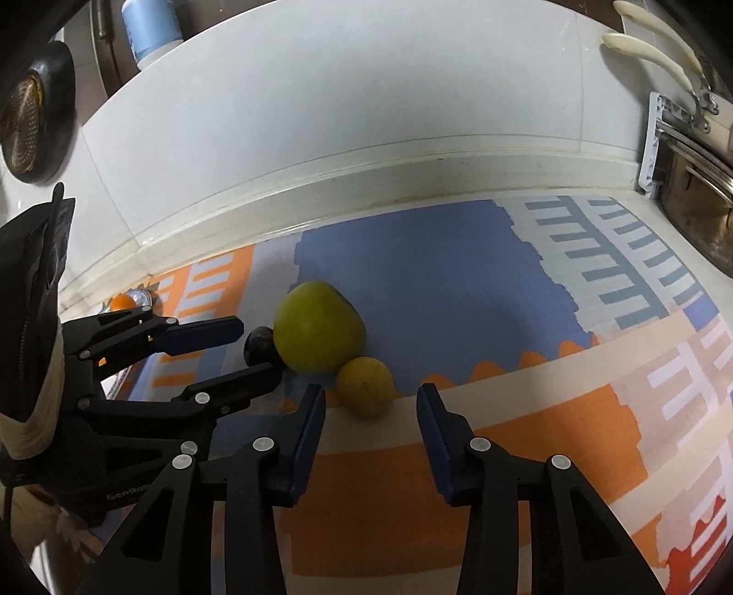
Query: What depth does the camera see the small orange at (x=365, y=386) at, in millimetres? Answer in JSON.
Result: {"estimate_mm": 122}
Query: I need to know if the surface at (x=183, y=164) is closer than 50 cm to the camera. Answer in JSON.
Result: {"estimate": true}
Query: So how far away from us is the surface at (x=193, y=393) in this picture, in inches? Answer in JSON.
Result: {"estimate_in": 4.1}
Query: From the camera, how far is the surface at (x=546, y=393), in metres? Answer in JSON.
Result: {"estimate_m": 0.121}
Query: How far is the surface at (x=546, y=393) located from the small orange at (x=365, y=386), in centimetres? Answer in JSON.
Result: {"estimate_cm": 9.3}
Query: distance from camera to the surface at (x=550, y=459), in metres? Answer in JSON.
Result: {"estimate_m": 0.064}
